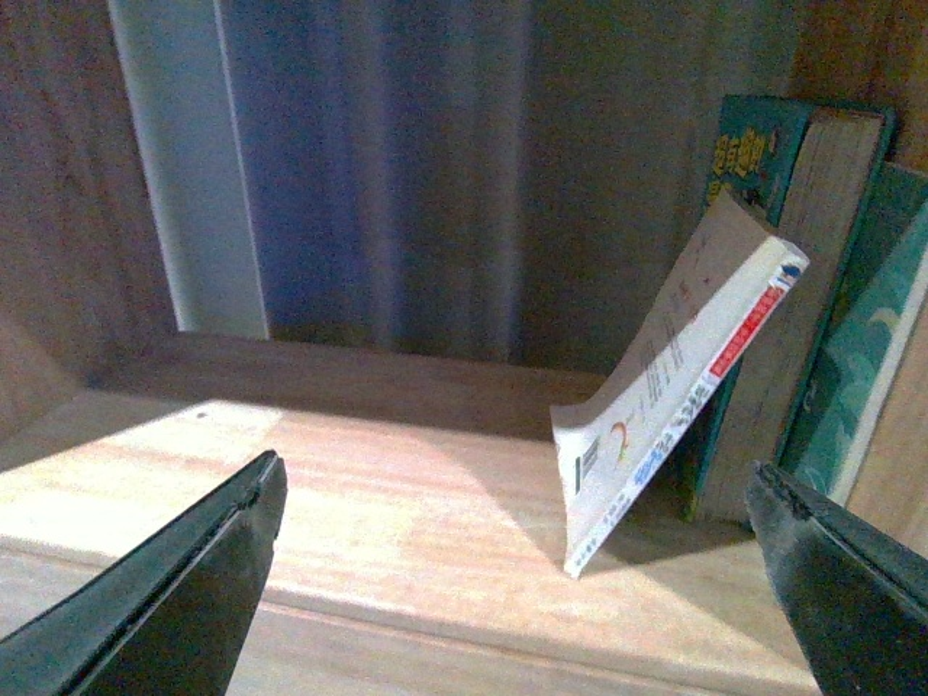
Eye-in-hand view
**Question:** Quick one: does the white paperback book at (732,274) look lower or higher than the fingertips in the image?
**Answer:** Higher

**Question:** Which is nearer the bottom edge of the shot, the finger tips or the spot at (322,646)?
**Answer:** The spot at (322,646)

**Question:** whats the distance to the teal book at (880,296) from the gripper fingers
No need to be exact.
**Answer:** 242mm

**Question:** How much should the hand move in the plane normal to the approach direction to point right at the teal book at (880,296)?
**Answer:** Right by 179mm; down by 36mm

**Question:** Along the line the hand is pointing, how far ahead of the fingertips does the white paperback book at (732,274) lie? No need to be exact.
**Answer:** 195mm

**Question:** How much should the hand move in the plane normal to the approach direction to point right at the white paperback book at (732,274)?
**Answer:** Right by 127mm; down by 41mm

